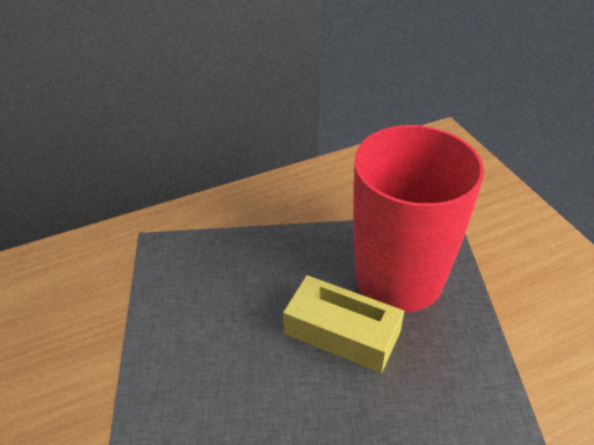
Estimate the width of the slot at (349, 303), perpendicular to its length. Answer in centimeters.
1.1 centimeters
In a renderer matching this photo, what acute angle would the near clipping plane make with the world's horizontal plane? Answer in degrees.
46°
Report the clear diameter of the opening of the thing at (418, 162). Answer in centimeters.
7.9 centimeters
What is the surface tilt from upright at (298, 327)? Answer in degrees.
0°
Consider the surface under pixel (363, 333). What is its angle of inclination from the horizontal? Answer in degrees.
0°
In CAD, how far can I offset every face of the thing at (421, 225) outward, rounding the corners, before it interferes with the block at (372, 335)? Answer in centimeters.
1.2 centimeters
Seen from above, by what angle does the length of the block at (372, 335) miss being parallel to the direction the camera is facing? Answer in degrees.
64°
